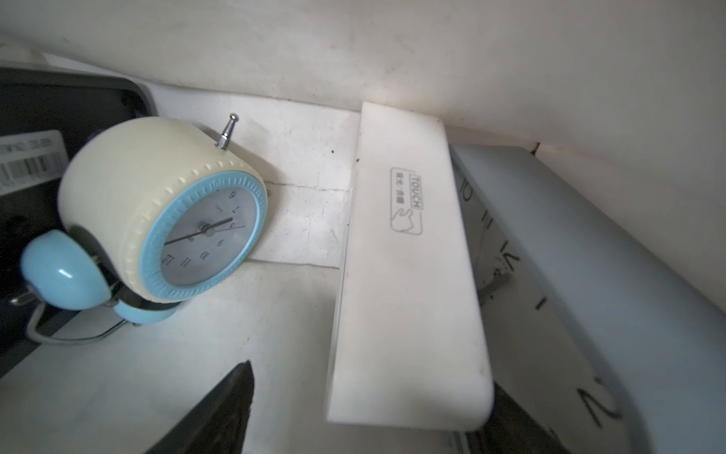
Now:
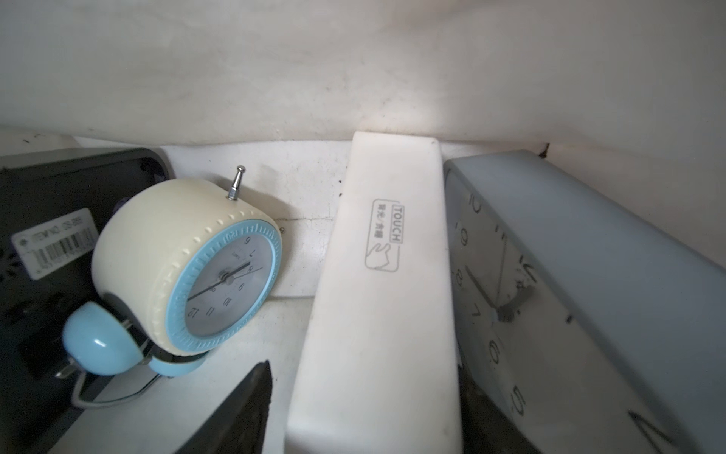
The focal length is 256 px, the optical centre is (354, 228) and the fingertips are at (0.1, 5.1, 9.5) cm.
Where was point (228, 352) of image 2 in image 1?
[200, 307]
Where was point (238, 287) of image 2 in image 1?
[216, 242]
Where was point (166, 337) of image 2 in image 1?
[138, 277]
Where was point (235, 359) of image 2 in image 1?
[207, 314]
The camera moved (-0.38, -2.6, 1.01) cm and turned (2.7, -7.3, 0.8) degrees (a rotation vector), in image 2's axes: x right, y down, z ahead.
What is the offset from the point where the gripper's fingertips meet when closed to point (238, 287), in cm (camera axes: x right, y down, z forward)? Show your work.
Same point in image 1: (216, 242)
Lens distortion: small, but non-square pixels can throw off triangulation
Estimated depth ≈ 15.3 cm
Right of the camera ≈ -7.0 cm
Down from the camera ≈ 3.3 cm
From the fingertips = (right, down, depth) - fingertips = (-7.0, 3.3, 15.3) - (0.1, 5.1, 9.5) = (-7.1, -1.8, 5.8) cm
Would closing now pinch that exact spot? no
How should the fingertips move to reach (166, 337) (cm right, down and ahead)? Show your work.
Same point in image 1: (138, 277)
Lens distortion: small, but non-square pixels can throw off triangulation
Estimated depth ≈ 11.6 cm
Right of the camera ≈ -8.5 cm
Down from the camera ≈ 4.6 cm
From the fingertips = (right, down, depth) - fingertips = (-8.5, 4.6, 11.6) - (0.1, 5.1, 9.5) = (-8.6, -0.5, 2.1) cm
Would closing now pinch that exact spot? no
